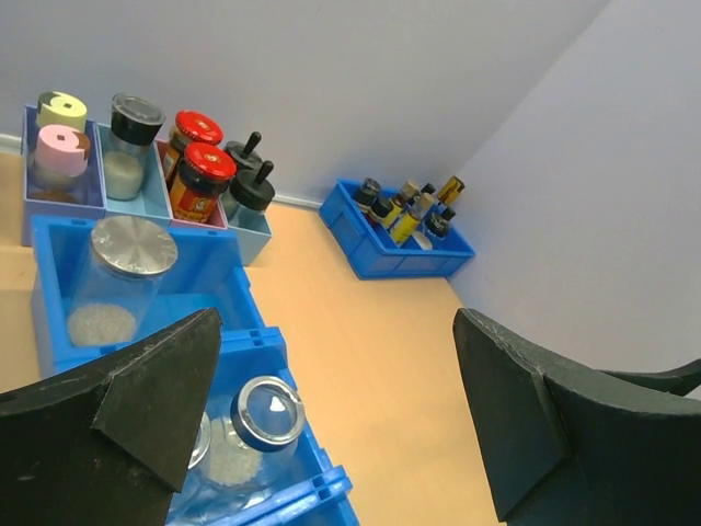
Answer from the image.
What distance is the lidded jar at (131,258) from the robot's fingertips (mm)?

265

